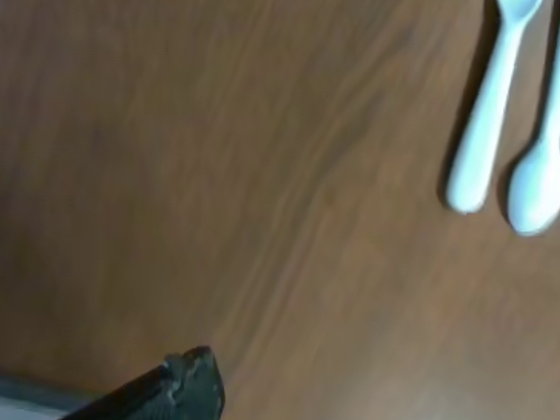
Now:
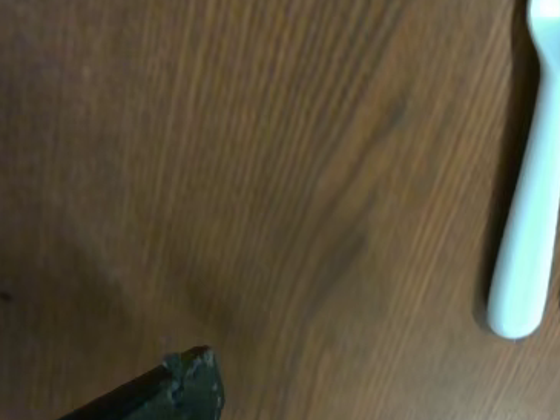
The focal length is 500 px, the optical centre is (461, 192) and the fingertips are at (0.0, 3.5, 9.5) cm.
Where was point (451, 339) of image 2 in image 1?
[419, 209]
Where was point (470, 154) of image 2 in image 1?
[448, 74]
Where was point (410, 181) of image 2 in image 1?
[406, 88]
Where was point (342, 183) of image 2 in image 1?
[360, 82]
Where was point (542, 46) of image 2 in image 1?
[503, 6]
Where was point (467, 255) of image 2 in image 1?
[437, 146]
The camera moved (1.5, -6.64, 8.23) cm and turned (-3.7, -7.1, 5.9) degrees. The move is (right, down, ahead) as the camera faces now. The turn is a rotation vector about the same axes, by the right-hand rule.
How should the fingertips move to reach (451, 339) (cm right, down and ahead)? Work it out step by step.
In image 1: (419, 209)
Lens distortion: small
Corrected for the turn = (419, 209) rotated by (3.7, 7.1, -5.9) degrees = (481, 178)
Disparity in y = 178 - 339 = -161 px
Pixels from centre = 178 - 192 = -14 px
Depth = (focal length * move down - pixels from centre * move ahead) / disparity = (500 * (-6.64) - (-14) * 8.23) / (-161) = (-3320 - (-115.22)) / (-161) = -3204.78 / (-161) = 19.9 cm
Right of the camera = (x - centre x) * depth / focal length = (451 - 461) * 19.9 / 500 = -0.4 cm
Down from the camera = (y - centre y) * depth / focal length = (339 - 192) * 19.9 / 500 = 5.9 cm
From the fingertips = (right, down, depth) - fingertips = (-0.4, 5.9, 19.9) - (0.0, 3.5, 9.5) = (-0.4, 2.4, 10.4) cm
Between the fingers? no
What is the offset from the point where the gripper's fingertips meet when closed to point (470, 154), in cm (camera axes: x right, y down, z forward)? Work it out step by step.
In image 1: (448, 74)
Lens distortion: small
Corrected for the turn = (448, 74) rotated by (3.7, 7.1, -5.9) degrees = (496, 38)
Disparity in y = 38 - 154 = -116 px
Pixels from centre = 38 - 192 = -154 px
Depth = (focal length * move down - pixels from centre * move ahead) / disparity = (500 * (-6.64) - (-154) * 8.23) / (-116) = (-3320 - (-1267.42)) / (-116) = -2052.58 / (-116) = 17.7 cm
Right of the camera = (x - centre x) * depth / focal length = (470 - 461) * 17.7 / 500 = 0.3 cm
Down from the camera = (y - centre y) * depth / focal length = (154 - 192) * 17.7 / 500 = -1.3 cm
From the fingertips = (right, down, depth) - fingertips = (0.3, -1.3, 17.7) - (0.0, 3.5, 9.5) = (0.3, -4.8, 8.2) cm
Between the fingers? no
